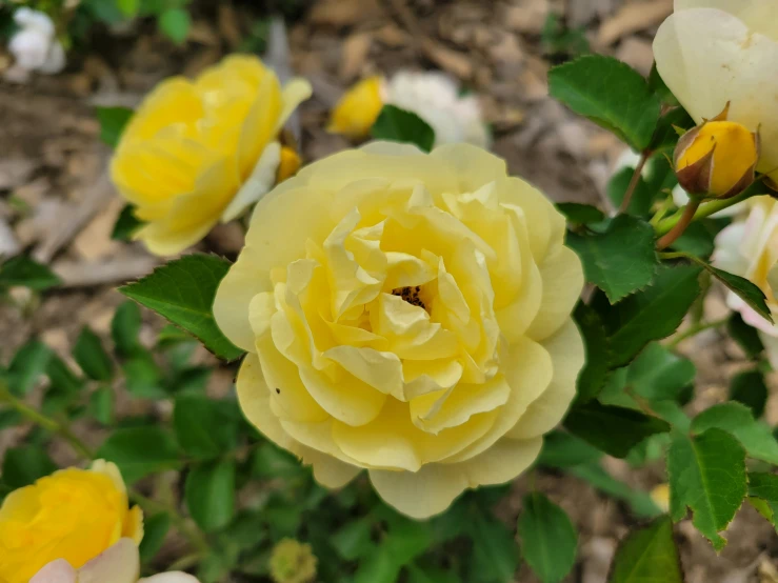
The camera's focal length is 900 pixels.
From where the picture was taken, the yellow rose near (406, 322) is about 18.6 centimeters away.
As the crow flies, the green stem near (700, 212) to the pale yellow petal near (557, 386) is 5.4 centimeters.
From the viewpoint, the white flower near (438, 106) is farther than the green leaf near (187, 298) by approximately 15.1 centimeters.
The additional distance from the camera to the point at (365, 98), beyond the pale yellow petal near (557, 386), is 19.3 centimeters.
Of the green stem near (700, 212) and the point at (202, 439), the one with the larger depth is the point at (202, 439).
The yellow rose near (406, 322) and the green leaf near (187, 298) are 5.4 centimeters apart.
